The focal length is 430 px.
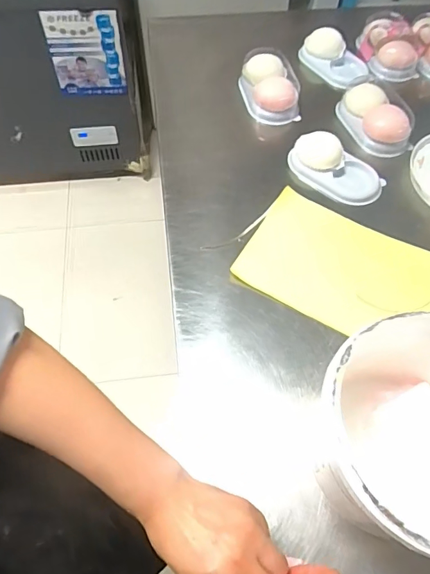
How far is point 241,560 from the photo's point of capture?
0.30 metres

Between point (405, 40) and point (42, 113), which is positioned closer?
point (405, 40)

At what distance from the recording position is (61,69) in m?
1.25

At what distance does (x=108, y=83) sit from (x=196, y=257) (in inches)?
38.33

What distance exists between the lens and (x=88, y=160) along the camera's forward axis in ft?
5.09

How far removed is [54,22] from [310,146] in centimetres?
85.1

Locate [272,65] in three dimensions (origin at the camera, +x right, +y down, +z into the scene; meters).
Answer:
(0.093, -0.359, 0.701)

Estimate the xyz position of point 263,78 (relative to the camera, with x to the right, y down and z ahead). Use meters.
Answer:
(0.077, -0.332, 0.688)

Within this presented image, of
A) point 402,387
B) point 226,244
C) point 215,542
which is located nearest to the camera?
point 215,542

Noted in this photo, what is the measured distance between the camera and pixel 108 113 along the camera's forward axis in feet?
4.59

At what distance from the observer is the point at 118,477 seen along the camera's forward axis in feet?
1.04

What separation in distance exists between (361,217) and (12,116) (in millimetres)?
1251

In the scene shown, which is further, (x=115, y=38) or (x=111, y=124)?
(x=111, y=124)

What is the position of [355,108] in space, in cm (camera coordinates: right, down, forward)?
(22.1, -28.0, 67.9)

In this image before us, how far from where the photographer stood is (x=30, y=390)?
0.30 meters

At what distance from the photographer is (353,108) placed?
0.68m

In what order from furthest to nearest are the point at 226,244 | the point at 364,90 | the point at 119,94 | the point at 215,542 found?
the point at 119,94
the point at 364,90
the point at 226,244
the point at 215,542

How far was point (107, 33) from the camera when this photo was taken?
44.91 inches

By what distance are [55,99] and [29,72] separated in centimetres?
10.6

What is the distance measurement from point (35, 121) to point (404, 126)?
3.966 ft

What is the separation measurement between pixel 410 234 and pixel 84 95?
1119mm

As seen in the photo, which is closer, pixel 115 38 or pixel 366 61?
pixel 366 61

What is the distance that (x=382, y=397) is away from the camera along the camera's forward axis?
0.46 meters
